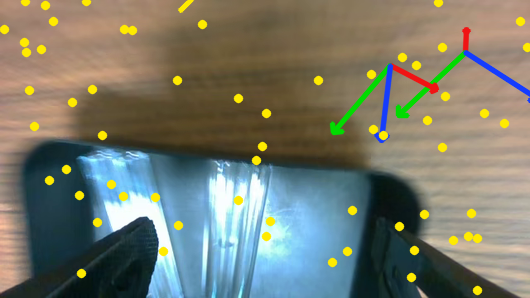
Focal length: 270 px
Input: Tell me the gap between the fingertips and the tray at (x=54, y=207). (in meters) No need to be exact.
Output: 0.13 metres
